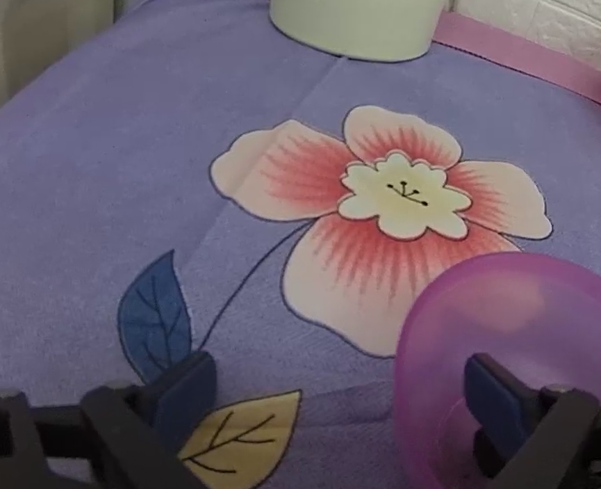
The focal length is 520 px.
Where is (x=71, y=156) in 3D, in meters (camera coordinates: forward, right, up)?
(0.227, -0.110, 0.041)

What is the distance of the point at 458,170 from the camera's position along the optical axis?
0.265 m

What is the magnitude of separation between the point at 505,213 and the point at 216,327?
156 millimetres

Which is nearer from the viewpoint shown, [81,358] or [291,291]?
[81,358]

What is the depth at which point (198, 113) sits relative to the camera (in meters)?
0.266

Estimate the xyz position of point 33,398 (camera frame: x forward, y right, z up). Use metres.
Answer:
(0.146, -0.087, -0.049)

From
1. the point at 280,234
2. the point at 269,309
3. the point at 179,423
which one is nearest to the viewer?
the point at 179,423

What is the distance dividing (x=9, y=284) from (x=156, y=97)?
0.140m

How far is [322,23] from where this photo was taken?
336mm

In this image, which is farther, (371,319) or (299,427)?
(371,319)

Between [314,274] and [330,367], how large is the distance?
0.041 meters

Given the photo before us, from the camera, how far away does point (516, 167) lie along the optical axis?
27.9 centimetres

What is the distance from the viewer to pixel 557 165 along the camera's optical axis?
29.1cm

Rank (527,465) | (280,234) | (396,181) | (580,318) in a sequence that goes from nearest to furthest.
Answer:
(527,465)
(580,318)
(280,234)
(396,181)

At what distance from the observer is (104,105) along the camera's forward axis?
0.848ft

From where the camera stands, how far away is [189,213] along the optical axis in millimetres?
213

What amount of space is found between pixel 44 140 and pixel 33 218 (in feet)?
0.184

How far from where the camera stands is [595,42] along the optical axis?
1.333ft

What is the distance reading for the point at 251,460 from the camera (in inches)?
5.76

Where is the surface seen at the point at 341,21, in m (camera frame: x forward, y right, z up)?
(0.331, 0.026, 0.152)

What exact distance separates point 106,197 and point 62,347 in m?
0.074

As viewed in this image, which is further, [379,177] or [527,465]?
[379,177]

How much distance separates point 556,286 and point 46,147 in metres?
0.229
